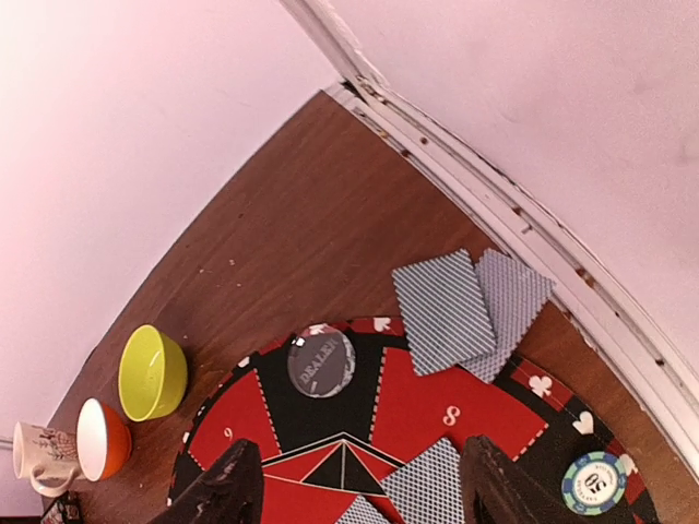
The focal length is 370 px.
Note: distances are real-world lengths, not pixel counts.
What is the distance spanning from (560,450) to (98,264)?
0.600 metres

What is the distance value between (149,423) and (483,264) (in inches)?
17.41

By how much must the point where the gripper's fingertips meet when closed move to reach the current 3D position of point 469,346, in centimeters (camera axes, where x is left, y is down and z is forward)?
(-7.6, 0.5, 14.9)

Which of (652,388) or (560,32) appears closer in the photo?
(560,32)

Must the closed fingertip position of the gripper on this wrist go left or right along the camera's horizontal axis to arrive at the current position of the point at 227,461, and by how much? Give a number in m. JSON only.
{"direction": "left", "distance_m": 0.032}

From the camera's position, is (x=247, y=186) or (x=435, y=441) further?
(x=247, y=186)

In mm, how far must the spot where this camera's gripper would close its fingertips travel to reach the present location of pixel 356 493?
197

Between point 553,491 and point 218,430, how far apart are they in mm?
308

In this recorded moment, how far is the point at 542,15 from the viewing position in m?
0.119

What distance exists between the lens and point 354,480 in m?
0.250

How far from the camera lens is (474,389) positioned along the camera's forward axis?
0.234 m

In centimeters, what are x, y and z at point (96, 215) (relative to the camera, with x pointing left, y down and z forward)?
(35.5, -6.0, 42.4)

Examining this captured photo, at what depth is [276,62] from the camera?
16.22 inches

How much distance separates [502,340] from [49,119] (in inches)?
20.18

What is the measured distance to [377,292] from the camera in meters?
0.304

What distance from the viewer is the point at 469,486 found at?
8.5 cm

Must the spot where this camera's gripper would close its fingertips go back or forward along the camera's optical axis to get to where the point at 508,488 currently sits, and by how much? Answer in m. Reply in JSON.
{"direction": "back", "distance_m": 0.029}

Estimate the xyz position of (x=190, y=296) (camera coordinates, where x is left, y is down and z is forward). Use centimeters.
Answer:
(20.8, 4.8, 43.9)

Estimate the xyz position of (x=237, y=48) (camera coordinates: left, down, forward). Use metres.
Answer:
(0.139, -0.249, 0.377)

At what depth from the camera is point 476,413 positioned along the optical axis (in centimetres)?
22.7

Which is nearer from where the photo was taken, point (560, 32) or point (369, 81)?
point (560, 32)

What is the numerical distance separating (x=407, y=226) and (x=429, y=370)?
12.3 centimetres

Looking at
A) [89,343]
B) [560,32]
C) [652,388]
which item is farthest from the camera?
[89,343]

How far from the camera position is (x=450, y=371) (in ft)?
0.810

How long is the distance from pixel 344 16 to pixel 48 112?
359mm

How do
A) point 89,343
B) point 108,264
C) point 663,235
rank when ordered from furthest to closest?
point 89,343, point 108,264, point 663,235

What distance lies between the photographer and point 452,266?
27.5 cm
